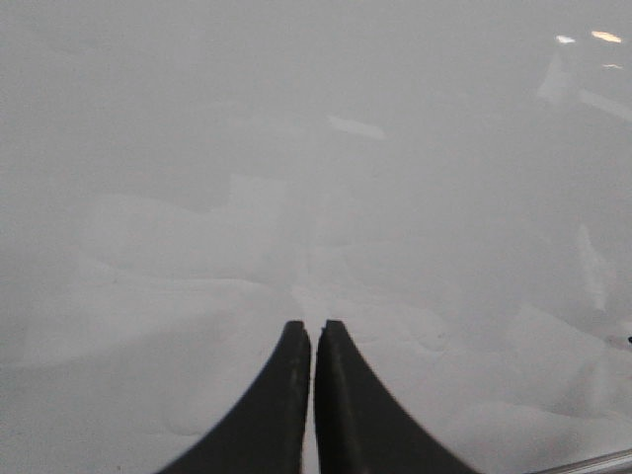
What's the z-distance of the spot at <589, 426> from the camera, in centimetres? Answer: The spot at <589, 426> is at a depth of 35.0 cm.
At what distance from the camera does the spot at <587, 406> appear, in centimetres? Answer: The estimated depth of the spot at <587, 406> from the camera is 34.2 cm.
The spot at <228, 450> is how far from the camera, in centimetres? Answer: Seen from the camera, the spot at <228, 450> lies at a depth of 6.5 cm.
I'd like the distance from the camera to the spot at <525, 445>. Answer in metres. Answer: Relative to the camera, the spot at <525, 445> sits at a depth of 0.325 m.
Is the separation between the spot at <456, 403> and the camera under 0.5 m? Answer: Yes.
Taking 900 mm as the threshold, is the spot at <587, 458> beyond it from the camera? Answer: No.
